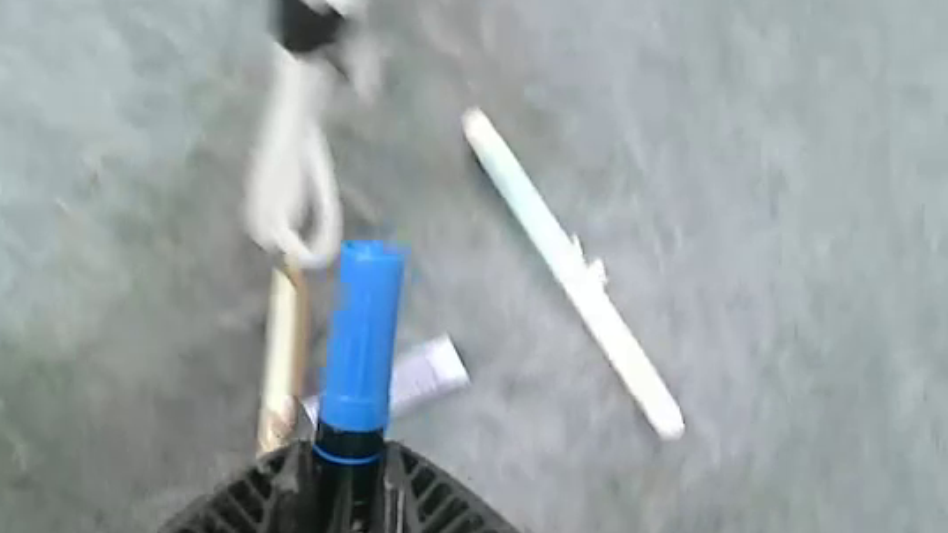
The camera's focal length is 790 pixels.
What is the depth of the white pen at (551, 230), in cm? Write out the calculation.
Actual span ~ 15.8 cm
Edges: (473, 109), (683, 432)
Span in pixels = sqrt((683 - 473)**2 + (432 - 109)**2) = 385 px
Depth = focal length * actual span / span in pixels = 790 * 15.8 / 385 = 32.4 cm
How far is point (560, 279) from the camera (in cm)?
32.4
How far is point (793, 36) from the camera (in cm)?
36.6
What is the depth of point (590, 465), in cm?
31.7
